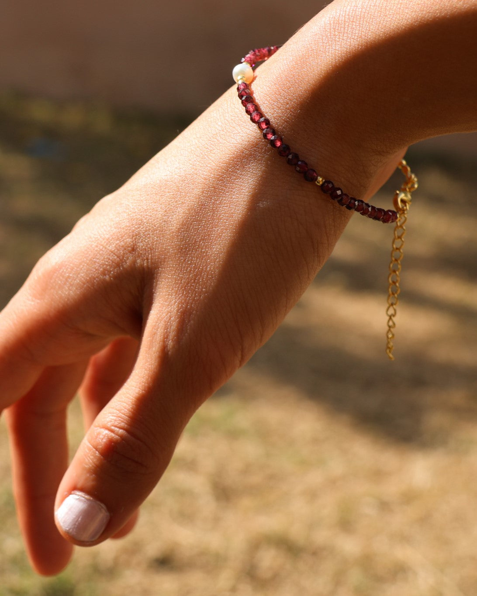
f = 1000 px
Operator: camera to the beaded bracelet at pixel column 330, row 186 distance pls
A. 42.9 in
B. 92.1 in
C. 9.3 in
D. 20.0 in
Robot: C. 9.3 in
